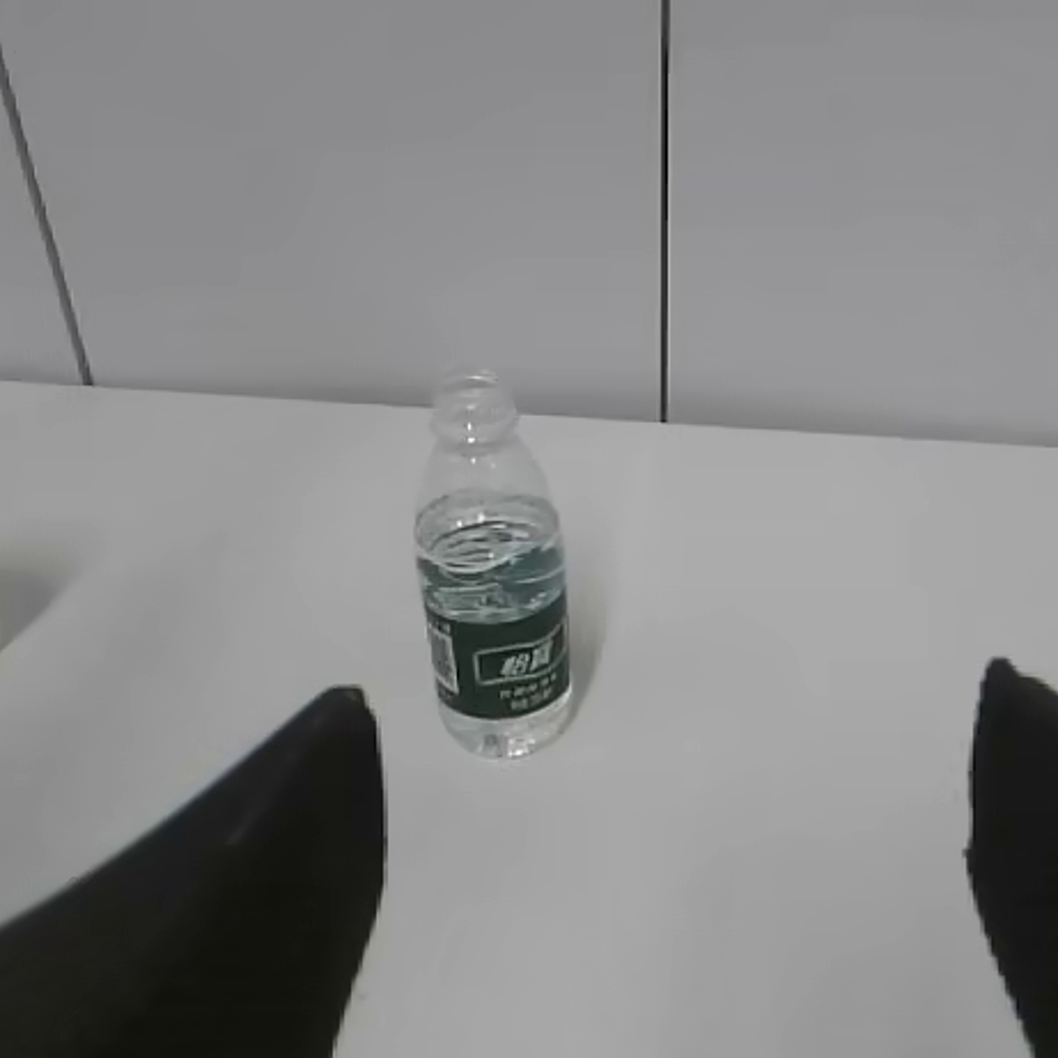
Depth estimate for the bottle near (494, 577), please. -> 45.1 centimeters
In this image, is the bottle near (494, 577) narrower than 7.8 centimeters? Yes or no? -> yes
